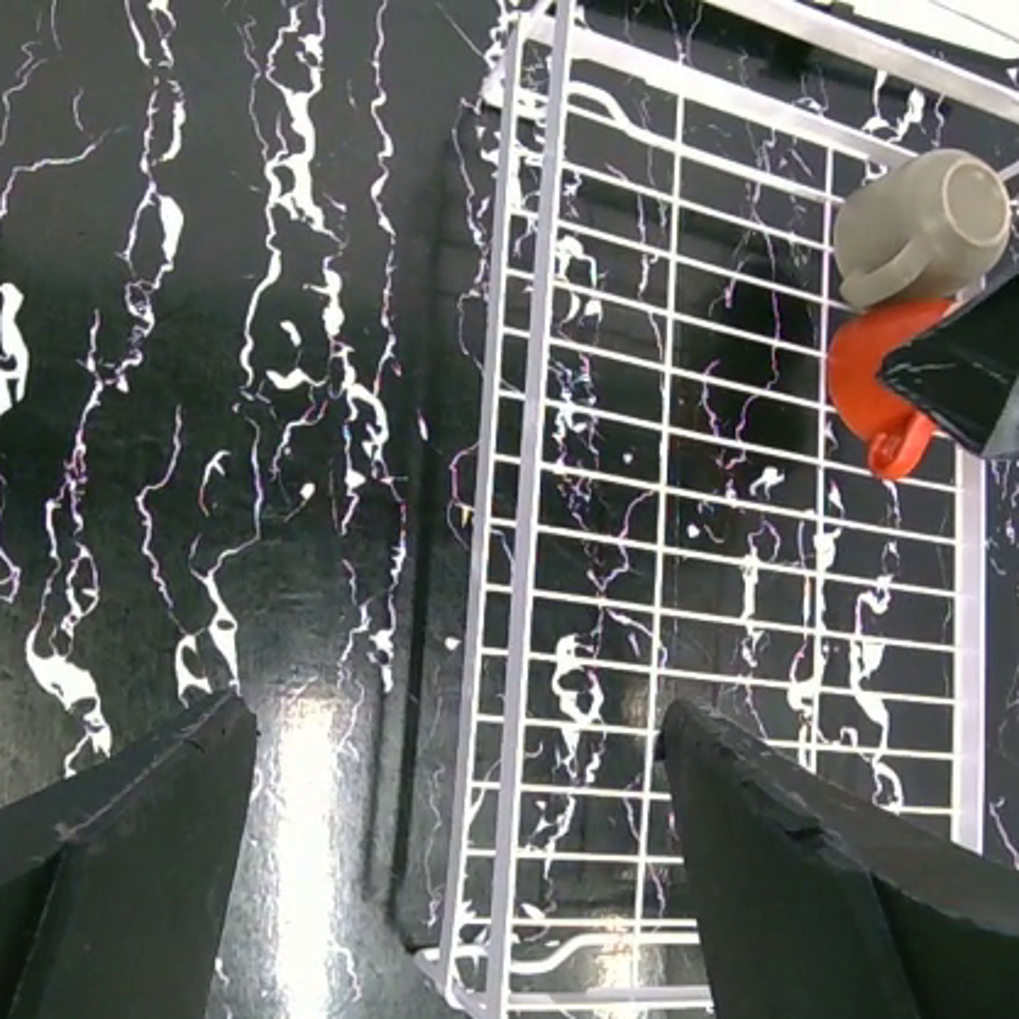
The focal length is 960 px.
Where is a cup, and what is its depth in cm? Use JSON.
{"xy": [920, 233], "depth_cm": 41.4}
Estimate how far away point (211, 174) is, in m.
0.40
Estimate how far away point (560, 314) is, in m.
0.45
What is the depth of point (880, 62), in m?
0.40
